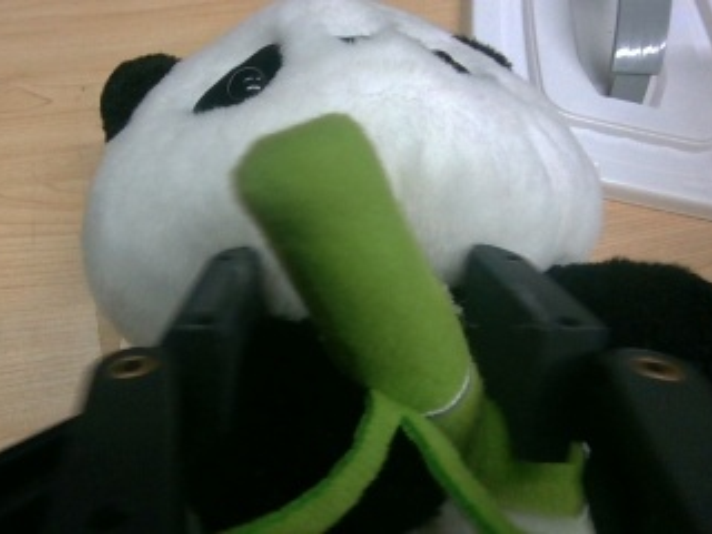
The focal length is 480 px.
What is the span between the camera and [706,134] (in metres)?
0.265

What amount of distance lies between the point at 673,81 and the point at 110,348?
1.055ft

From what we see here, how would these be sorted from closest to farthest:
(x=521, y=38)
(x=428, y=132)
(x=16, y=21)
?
(x=428, y=132), (x=16, y=21), (x=521, y=38)

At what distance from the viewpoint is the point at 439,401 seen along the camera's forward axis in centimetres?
8.1

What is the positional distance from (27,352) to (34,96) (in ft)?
0.424

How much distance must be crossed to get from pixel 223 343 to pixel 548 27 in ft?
0.988

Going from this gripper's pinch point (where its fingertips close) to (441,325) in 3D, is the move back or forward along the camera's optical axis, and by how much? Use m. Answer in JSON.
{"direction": "back", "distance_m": 0.033}

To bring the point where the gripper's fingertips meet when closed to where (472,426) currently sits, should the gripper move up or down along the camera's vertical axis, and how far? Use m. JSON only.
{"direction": "down", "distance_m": 0.020}

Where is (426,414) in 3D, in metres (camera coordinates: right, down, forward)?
(0.011, 0.025, 0.081)

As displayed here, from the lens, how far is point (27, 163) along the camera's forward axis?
19.9 centimetres

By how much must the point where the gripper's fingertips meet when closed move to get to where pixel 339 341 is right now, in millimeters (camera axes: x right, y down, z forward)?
(-3, 5, -34)

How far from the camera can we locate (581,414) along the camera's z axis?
0.245 ft

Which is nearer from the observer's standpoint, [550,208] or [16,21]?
[550,208]

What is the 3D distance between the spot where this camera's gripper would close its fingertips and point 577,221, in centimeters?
5.6

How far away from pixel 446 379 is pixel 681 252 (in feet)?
0.678

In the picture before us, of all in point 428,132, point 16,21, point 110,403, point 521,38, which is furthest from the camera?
point 521,38

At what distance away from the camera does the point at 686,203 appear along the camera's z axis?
24.3 cm

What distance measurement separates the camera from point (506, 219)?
10.6 centimetres

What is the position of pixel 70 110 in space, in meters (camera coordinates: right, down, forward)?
(-0.135, -0.074, 0.216)

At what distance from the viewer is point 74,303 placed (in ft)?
0.569

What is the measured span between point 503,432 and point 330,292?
3.8cm

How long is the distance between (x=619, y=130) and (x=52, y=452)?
0.919 ft

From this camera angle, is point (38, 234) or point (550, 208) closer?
point (550, 208)

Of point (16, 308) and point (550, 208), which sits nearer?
point (550, 208)

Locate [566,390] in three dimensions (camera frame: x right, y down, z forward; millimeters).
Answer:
(31, 19, 75)

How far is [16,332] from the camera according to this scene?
0.165 meters

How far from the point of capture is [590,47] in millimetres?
276
